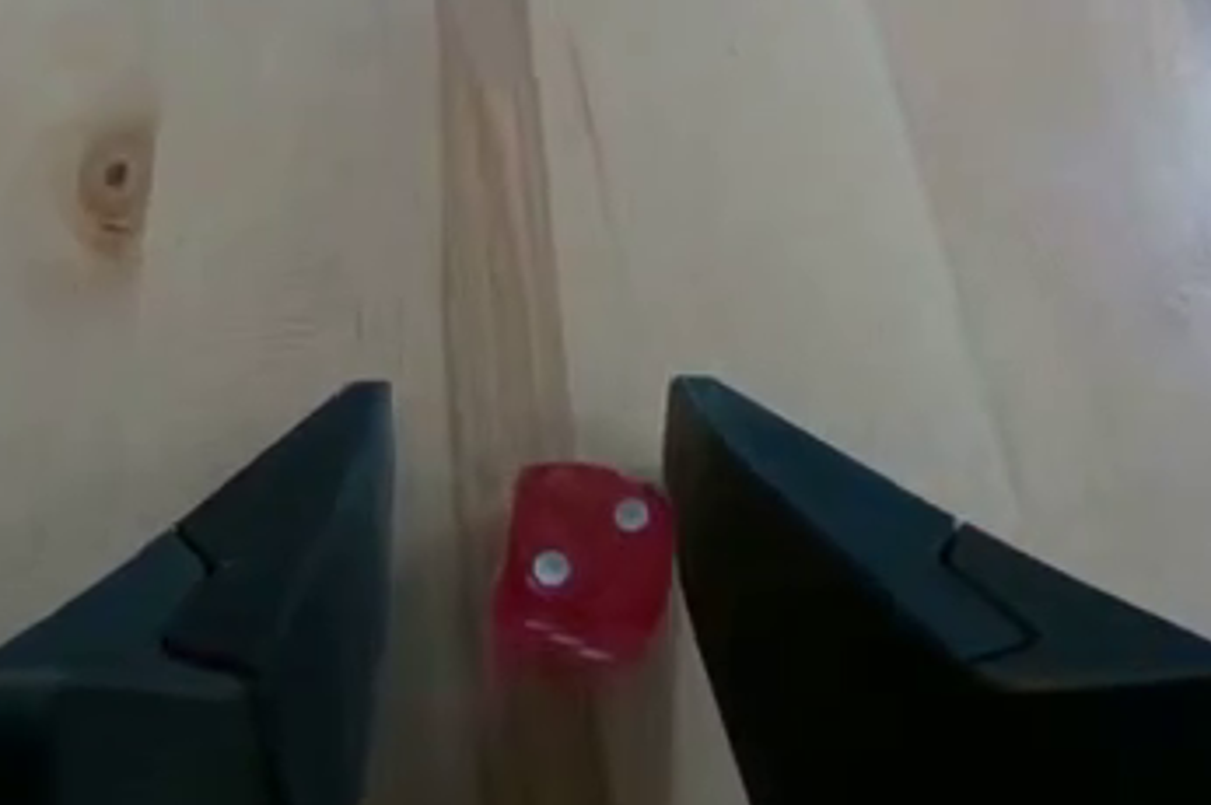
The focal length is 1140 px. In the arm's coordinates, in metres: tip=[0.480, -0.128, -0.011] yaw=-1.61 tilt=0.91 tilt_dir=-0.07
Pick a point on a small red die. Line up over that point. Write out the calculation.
Small red die: pixel (579, 565)
Spot straight below the gripper: (551, 447)
Gap right in the picture ≈ 0.001 m
Gap up in the picture ≈ -0.015 m
Picture right, in the arm's axes = (cos(yaw), sin(yaw)) = (cos(-1.61), sin(-1.61)) = (-0.039, -0.999)
Picture up, in the arm's axes = (-sin(yaw), cos(yaw)) = (0.999, -0.039)
Move = gap right × picture right + gap up × picture up = 0.001 × (-0.039, -0.999) + (-0.015) × (0.999, -0.039) = (-0.015, 0.000) m
Goal = tip + move = (0.480, -0.128) + (-0.015, 0.000) = (0.465, -0.128) m
Length of the move = √((-0.015)² + 0.000²) = 0.015 m
Lined up already (within 0.02 m)? 0.015 < 0.02, so yes
